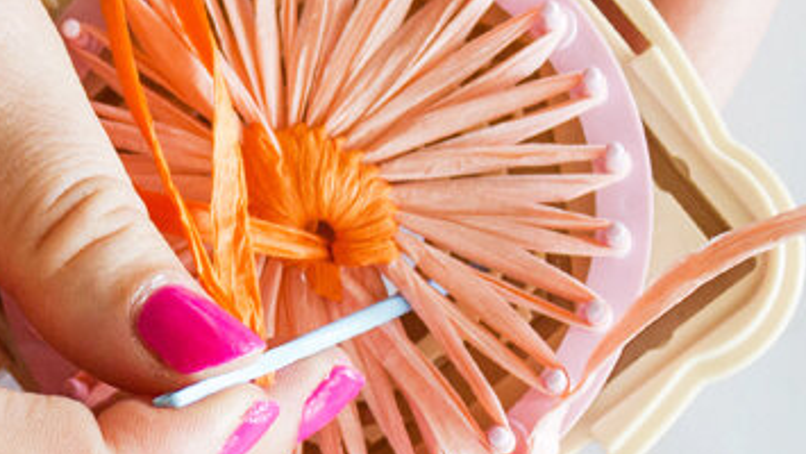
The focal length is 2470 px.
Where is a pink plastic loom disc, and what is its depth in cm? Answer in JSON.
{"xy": [595, 128], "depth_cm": 31.2}
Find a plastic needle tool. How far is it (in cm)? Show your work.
Position in the image: (291, 350)
Opposite edges: (160, 405), (407, 300)
Size in the image = sqrt((407 - 160)^2 + (405 - 300)^2) = 268 px
Actual size ≈ 3.1 cm
Distance from the camera = focal length * actual size / size in the image = 2470 * 3.1 / 268 = 28.6 cm
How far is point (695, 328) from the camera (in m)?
0.31
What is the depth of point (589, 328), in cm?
30.5
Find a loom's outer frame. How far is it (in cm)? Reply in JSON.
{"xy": [632, 387], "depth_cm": 31.1}
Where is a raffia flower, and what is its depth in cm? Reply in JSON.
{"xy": [387, 175], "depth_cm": 30.8}
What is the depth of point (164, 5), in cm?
31.4
